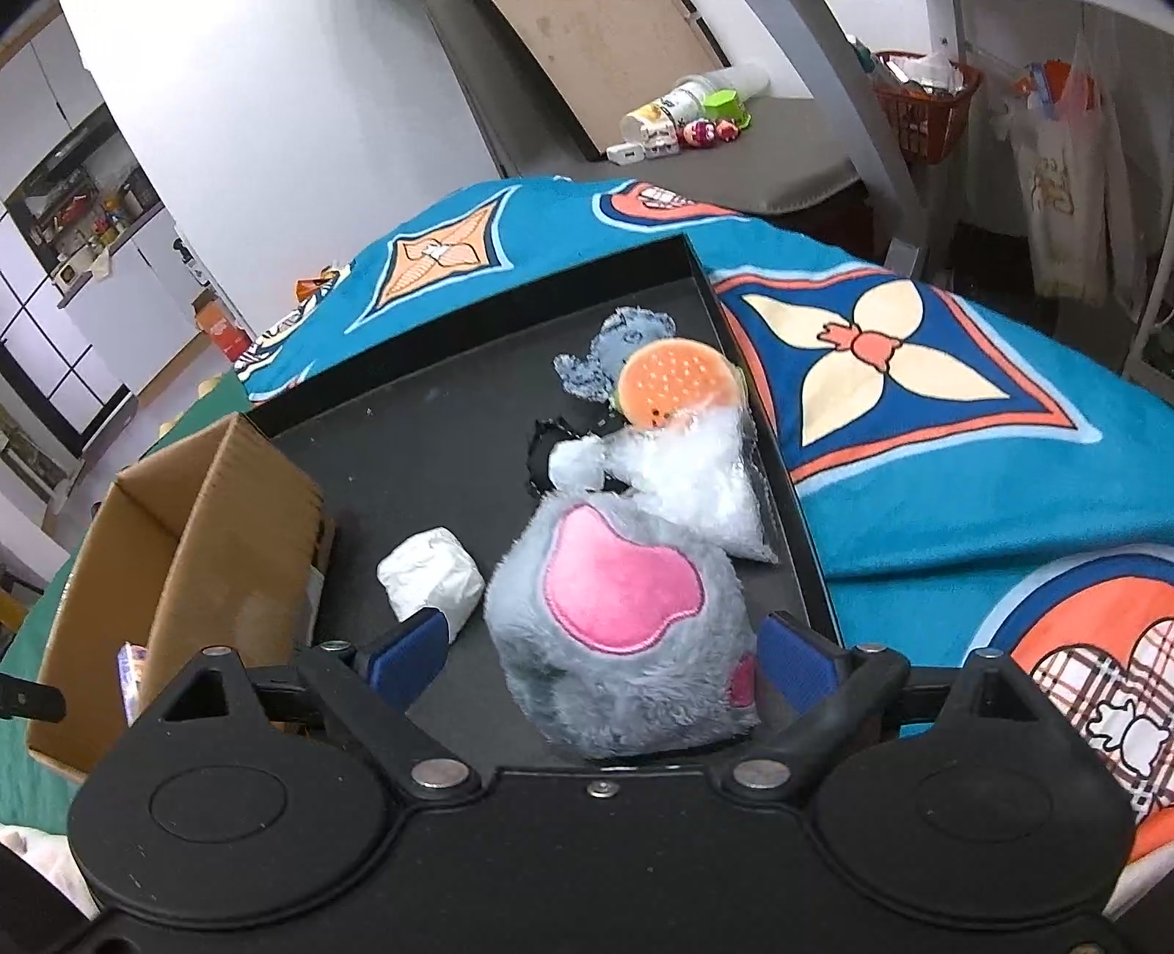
**Treating the image as a 2D array with row 0 at the bottom, is the burger plush in a lower-numbered row than the grey plush toy?**
no

**Which way, right or left in the camera view, would the white wad need to slide to close the horizontal gap with the burger plush?**
right

**Measuring in pixels up from the bottom edge of the photo, is the burger plush at a greater height than the white wad?**
yes

**If both were identical tools, which would look smaller to this wrist camera, the grey plush toy or the white wad?**
the white wad

**Would a block dropped immediately to the image-left of the white wad crowd the space between the white wad and the burger plush?**
no

**If the two objects were actually the same size, which would look bigger in the image, the grey plush toy or the burger plush?**
the grey plush toy

